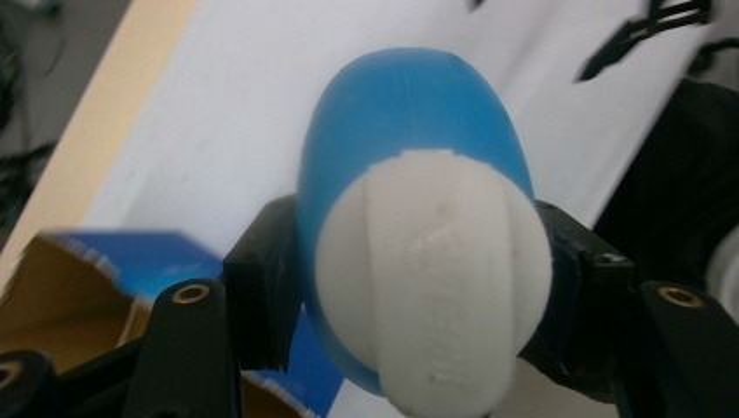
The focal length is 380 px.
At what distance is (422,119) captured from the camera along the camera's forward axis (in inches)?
2.94

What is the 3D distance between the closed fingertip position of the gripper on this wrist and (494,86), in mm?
338

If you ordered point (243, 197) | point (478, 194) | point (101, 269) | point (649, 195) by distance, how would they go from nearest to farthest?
1. point (478, 194)
2. point (101, 269)
3. point (243, 197)
4. point (649, 195)

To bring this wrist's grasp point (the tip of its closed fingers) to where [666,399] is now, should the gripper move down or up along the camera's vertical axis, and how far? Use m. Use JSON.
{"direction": "down", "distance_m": 0.021}

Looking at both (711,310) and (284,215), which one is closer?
(711,310)

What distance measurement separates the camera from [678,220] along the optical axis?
1.533 feet

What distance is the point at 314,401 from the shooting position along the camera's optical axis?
0.291m

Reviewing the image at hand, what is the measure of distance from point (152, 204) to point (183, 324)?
17.31 inches

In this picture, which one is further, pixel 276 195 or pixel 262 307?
pixel 276 195

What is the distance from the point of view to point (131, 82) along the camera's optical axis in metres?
0.460

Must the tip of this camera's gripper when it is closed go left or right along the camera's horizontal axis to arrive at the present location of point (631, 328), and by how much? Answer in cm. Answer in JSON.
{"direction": "right", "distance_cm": 3.9}

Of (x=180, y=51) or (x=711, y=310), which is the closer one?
(x=711, y=310)

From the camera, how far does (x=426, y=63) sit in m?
0.094

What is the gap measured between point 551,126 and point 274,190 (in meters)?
0.303

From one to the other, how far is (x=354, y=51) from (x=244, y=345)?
1.297 feet

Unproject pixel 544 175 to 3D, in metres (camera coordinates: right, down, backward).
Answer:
(0.180, -0.035, -0.389)

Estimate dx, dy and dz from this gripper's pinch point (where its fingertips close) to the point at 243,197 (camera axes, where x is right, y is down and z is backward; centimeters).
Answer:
(-15.3, -2.1, -31.3)

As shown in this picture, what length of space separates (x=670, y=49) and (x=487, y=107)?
0.426 meters

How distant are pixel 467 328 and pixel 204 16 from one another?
19.60 inches

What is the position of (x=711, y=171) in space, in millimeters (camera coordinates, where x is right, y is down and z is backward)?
(411, -46, -451)

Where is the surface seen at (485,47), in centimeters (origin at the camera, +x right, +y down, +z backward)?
(12.2, -17.1, -39.9)

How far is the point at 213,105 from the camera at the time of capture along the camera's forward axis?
0.434 meters

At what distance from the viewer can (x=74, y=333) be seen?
344mm

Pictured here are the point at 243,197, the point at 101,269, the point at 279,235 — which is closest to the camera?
the point at 279,235

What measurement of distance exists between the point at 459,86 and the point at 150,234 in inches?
15.55

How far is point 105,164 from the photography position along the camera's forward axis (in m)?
0.459

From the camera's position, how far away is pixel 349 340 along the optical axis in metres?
0.066
